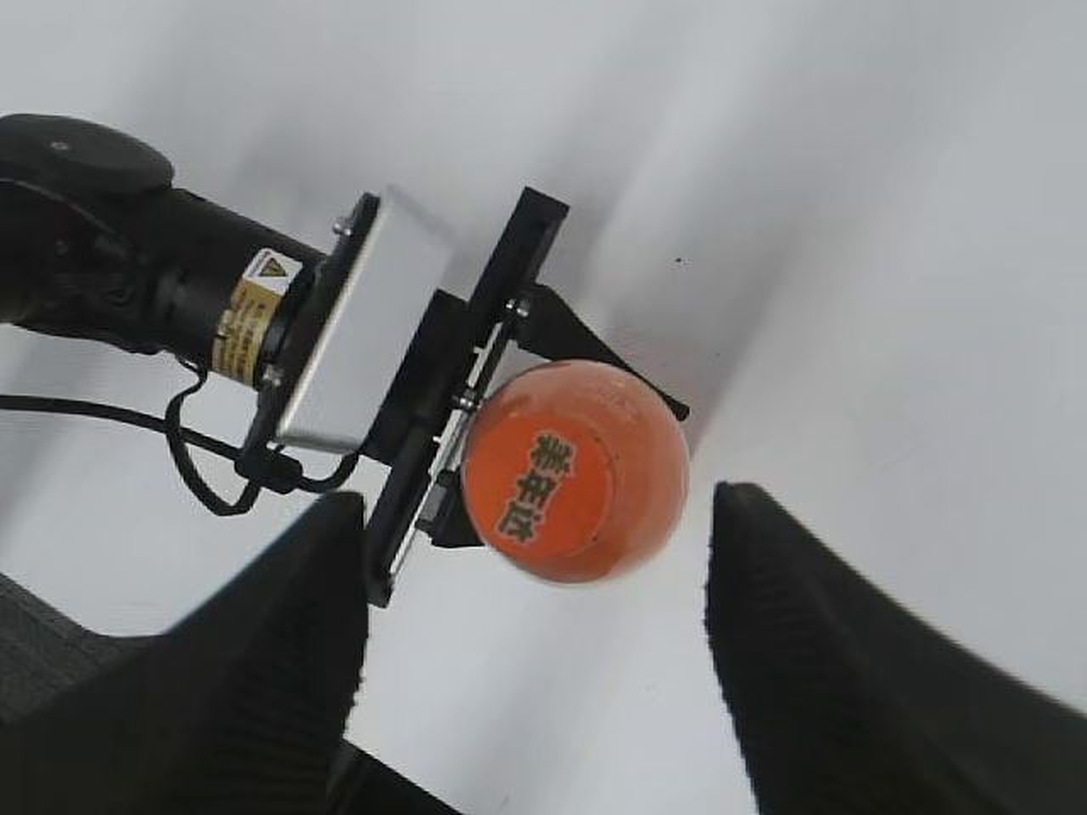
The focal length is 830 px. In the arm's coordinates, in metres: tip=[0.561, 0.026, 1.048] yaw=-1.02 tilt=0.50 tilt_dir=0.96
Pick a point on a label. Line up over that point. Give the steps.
Label: at (269, 272)
Going straight down, the gripper lands at: (581, 513)
Offset right in the image ≈ -0.123 m
Offset up in the image ≈ 0.066 m
Image right, in the arm's axes = (cos(yaw), sin(yaw)) = (cos(-1.02), sin(-1.02)) = (0.523, -0.852)
Image up, in the arm's axes = (-sin(yaw), cos(yaw)) = (0.852, 0.523)
Move = offset right * image right + offset up * image up = -0.123 * (0.523, -0.852) + 0.066 * (0.852, 0.523) = (-0.008, 0.139) m
Target = tip + move = (0.561, 0.026) + (-0.008, 0.139) = (0.553, 0.165) m
Length of the move = sqrt((-0.008)^2 + 0.139^2) = 0.139 m
Lined up before the move (within 0.02 m)? 0.139 >= 0.02, so no
